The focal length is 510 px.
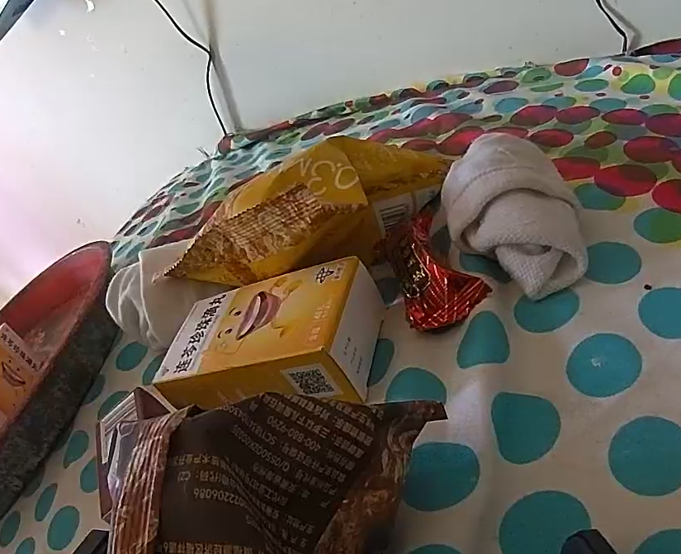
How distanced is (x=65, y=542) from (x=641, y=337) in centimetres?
25.3

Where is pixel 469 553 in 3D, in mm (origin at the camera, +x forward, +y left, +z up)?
(112, -33, -69)

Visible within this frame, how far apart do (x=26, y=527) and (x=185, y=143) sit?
48.3 cm

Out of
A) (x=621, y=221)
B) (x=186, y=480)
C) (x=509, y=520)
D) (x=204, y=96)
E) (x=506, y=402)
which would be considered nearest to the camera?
(x=186, y=480)

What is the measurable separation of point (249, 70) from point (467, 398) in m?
0.436

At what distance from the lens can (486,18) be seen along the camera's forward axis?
35.5 cm

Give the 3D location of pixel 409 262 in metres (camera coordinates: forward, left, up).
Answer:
(0.192, -0.026, 0.006)

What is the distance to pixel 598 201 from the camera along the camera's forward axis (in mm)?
202

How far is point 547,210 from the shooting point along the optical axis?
172mm

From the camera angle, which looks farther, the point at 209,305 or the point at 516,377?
the point at 209,305

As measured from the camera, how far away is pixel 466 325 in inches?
6.89

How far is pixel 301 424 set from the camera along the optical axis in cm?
11.4

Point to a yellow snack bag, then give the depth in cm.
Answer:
(297, 215), 19.8 cm

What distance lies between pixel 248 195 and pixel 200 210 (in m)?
0.238

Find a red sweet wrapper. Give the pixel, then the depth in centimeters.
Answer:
[435,289], 17.9 centimeters

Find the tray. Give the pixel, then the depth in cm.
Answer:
(31,454), 24.4 cm

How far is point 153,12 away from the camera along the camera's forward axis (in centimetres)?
46.7

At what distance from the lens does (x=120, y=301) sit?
25.7 centimetres

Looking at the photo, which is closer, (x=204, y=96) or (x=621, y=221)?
(x=621, y=221)

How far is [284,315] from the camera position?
0.605 ft
